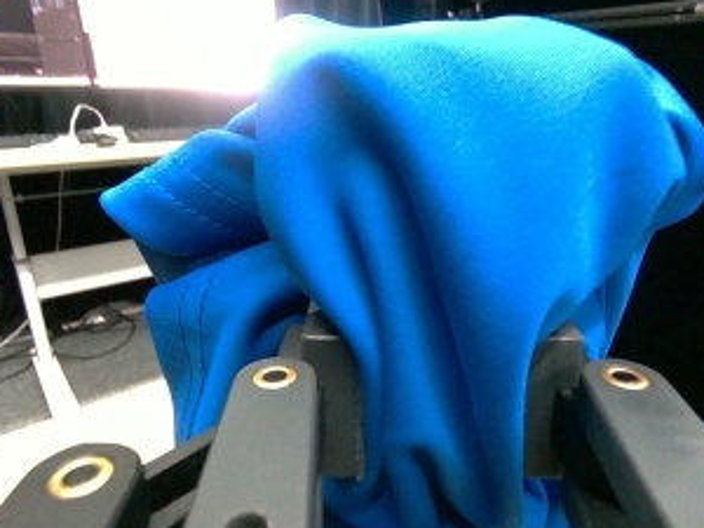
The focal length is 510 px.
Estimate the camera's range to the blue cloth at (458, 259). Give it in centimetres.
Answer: 7.2 cm
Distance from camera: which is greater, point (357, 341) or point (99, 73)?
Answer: Point (99, 73)
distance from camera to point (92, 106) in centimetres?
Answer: 167.8 cm
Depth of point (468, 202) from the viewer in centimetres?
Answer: 7.2 cm
